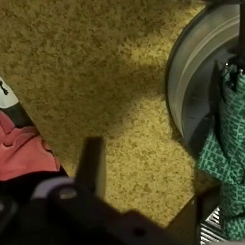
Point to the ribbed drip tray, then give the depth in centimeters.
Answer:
(211, 229), 55.9 centimeters

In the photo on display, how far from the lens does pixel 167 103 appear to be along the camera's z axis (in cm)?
54.5

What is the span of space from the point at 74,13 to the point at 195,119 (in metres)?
0.195

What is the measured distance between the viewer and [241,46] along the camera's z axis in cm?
36.7

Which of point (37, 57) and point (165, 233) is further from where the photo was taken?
point (37, 57)

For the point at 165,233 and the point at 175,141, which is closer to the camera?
the point at 165,233

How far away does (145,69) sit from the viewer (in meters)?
0.526

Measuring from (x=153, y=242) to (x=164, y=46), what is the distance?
0.436 metres

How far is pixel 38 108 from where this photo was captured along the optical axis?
590 millimetres

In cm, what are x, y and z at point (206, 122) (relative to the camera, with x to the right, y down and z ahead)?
(9.3, 0.0, 45.6)

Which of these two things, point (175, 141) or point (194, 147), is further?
point (175, 141)

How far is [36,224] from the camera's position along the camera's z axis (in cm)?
11.3

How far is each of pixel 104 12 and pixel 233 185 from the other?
250mm

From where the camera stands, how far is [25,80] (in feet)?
1.871

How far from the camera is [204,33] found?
1.494 ft

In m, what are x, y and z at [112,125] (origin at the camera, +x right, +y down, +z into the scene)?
(-0.014, 0.005, 0.581)

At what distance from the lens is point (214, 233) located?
22.00 inches

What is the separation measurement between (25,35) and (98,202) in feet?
1.508
